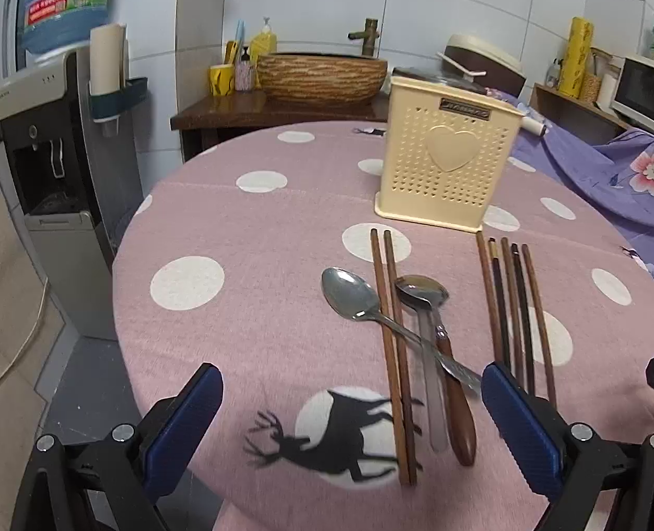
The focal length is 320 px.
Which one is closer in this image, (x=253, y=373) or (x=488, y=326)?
(x=253, y=373)

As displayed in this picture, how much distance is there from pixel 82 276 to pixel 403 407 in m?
0.985

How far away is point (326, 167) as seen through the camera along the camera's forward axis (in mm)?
468

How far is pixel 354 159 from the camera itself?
19.81 inches

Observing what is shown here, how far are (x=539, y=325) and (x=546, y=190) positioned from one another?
1.333ft

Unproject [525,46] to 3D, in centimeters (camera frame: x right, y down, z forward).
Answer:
(79.6, -92.5, 90.6)

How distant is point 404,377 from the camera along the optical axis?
0.204 meters

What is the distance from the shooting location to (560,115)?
3.478ft

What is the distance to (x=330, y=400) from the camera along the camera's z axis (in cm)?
19.2

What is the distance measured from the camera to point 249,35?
3.118ft

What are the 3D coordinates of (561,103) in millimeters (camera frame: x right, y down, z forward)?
(1032, -744, 1018)

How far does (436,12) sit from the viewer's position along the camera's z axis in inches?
34.46

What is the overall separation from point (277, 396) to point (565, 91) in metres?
1.410

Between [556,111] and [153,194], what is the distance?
5.081ft

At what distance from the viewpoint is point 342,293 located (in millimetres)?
253

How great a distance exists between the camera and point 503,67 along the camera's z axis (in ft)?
2.611

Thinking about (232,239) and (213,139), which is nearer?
(232,239)

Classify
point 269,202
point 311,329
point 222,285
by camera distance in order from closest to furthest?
point 311,329
point 222,285
point 269,202

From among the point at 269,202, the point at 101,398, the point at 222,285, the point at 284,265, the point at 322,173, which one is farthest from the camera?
the point at 101,398

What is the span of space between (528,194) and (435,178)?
278mm

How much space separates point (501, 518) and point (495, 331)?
15.3 centimetres

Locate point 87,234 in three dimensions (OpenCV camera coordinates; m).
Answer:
(-0.643, -0.084, 0.682)

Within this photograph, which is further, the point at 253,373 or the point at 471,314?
the point at 471,314
